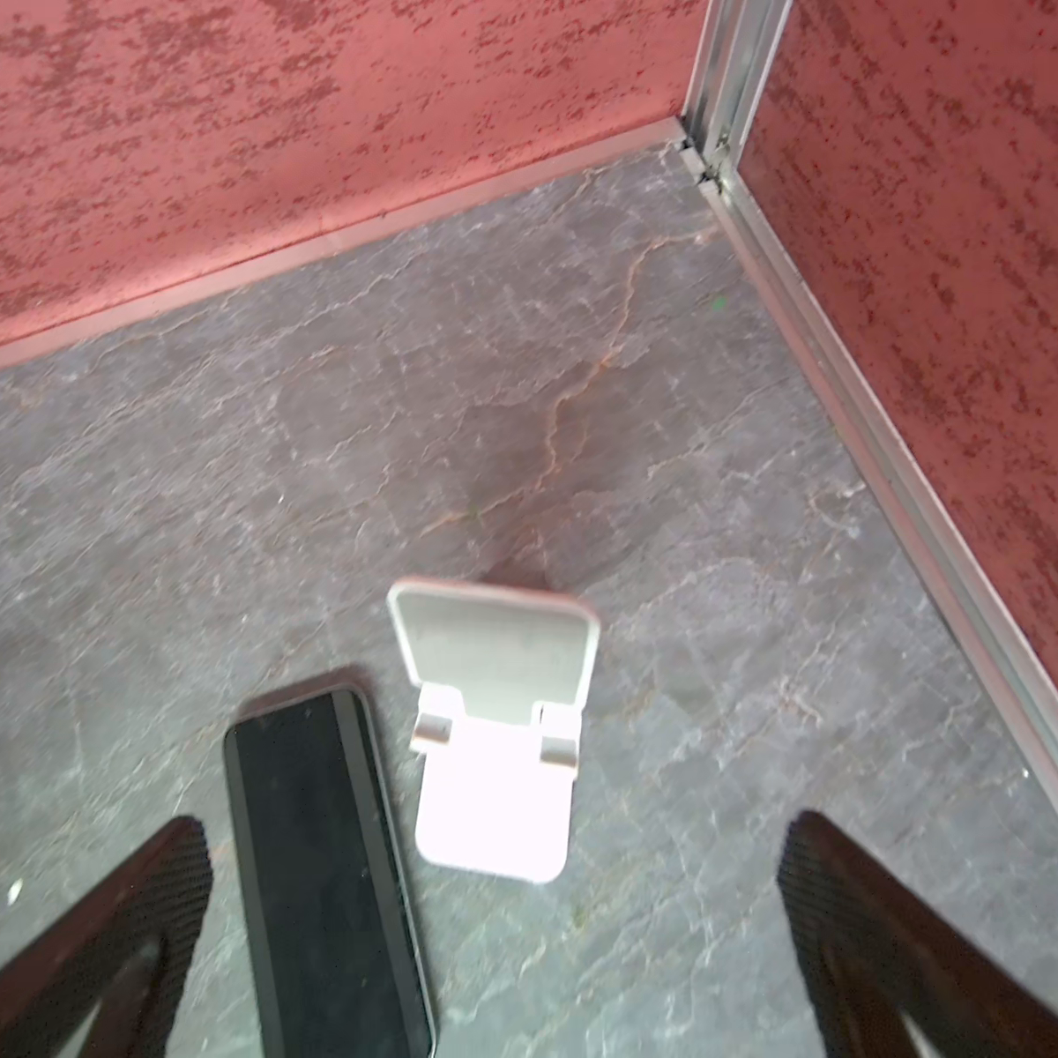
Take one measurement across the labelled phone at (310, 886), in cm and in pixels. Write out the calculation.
True size ≈ 6.8 cm
Endpoints: (244, 899), (399, 869)
Apparent size = √((399 − 244)² + (899 − 869)²) = 158 px
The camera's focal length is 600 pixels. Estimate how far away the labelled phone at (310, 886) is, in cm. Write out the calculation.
Depth = focal length × true size ÷ apparent size = 600 × 6.8 ÷ 158 = 25.8 cm
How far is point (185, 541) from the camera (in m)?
0.322
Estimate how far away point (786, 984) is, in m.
0.239
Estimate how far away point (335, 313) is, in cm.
36.2
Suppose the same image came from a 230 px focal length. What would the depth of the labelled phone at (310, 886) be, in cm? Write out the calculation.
Depth = focal length × true size ÷ apparent size = 230 × 6.8 ÷ 158 = 9.9 cm
